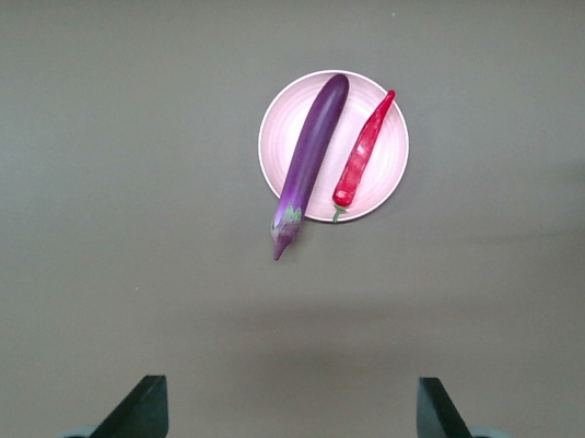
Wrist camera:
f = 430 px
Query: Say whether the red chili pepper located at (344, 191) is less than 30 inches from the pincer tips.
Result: yes
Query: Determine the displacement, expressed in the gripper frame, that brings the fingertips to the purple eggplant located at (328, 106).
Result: 0.8 inches to the right; 7.1 inches up; 15.1 inches forward
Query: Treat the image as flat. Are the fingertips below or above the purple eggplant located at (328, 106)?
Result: below
